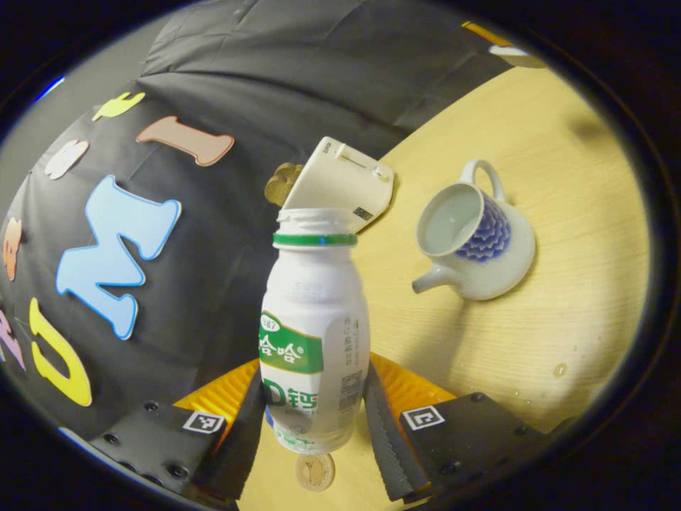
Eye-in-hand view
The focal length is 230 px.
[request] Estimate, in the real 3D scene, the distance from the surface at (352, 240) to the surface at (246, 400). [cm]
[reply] Roughly 9.8 centimetres.
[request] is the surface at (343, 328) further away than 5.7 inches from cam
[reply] Nope.
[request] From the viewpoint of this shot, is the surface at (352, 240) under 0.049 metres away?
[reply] Nope.
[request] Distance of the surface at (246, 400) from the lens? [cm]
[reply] Roughly 7.8 centimetres.
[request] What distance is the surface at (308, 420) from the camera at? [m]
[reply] Roughly 0.090 metres.
